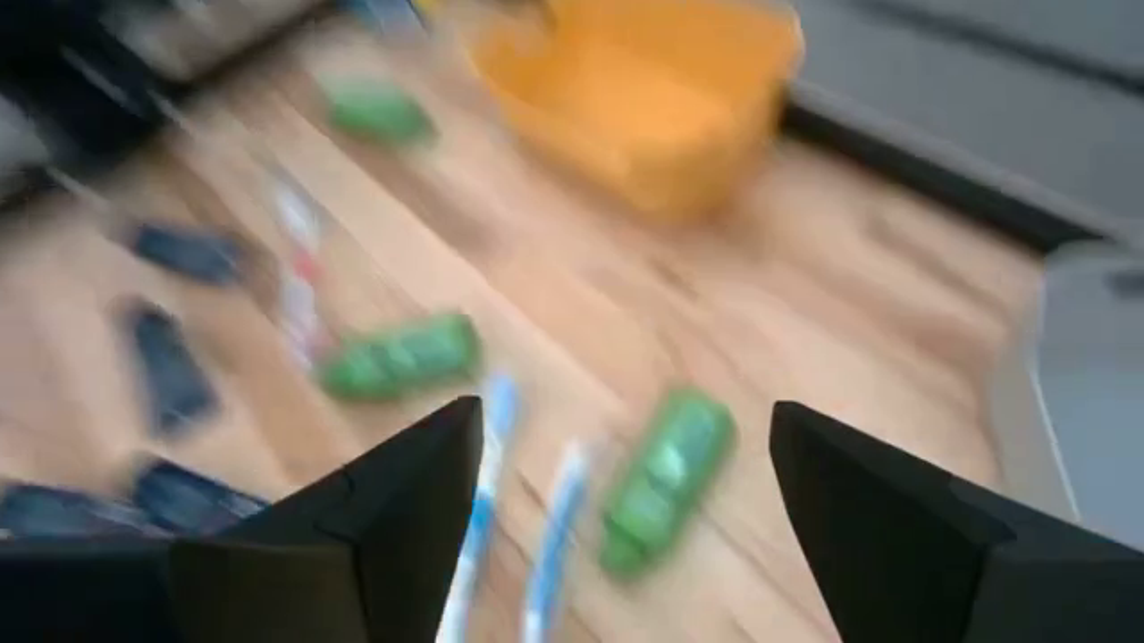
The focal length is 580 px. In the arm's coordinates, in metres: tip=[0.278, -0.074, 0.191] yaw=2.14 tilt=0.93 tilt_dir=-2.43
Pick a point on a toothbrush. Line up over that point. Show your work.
Toothbrush: pixel (503, 395)
Spot straight below the gripper: (675, 586)
Offset right in the picture ~ -0.090 m
Offset up in the picture ~ 0.103 m
Picture right, in the arm's axes = (cos(yaw), sin(yaw)) = (cos(2.14), sin(2.14)) = (-0.539, 0.842)
Picture up, in the arm's axes = (-sin(yaw), cos(yaw)) = (-0.842, -0.539)
Move = offset right * picture right + offset up * picture up = -0.090 * (-0.539, 0.842) + 0.103 * (-0.842, -0.539) = (-0.038, -0.131) m
Goal = tip + move = (0.278, -0.074) + (-0.038, -0.131) = (0.240, -0.205) m
Distance to move = sqrt((-0.038)**2 + (-0.131)**2) = 0.136 m
Lined up before the move (within 0.02 m)? 0.136 >= 0.02, so no
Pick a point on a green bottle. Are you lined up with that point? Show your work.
Green bottle: pixel (653, 499)
Spot straight below the gripper: (675, 586)
Offset right in the picture ~ -0.007 m
Offset up in the picture ~ 0.035 m
Picture right, in the arm's axes = (cos(yaw), sin(yaw)) = (cos(2.14), sin(2.14)) = (-0.539, 0.842)
Picture up, in the arm's axes = (-sin(yaw), cos(yaw)) = (-0.842, -0.539)
Move = offset right * picture right + offset up * picture up = -0.007 * (-0.539, 0.842) + 0.035 * (-0.842, -0.539) = (-0.026, -0.025) m
Goal = tip + move = (0.278, -0.074) + (-0.026, -0.025) = (0.252, -0.099) m
Distance to move = sqrt((-0.026)**2 + (-0.025)**2) = 0.036 m
Lined up (within 0.02 m)? 0.036 >= 0.02, so no
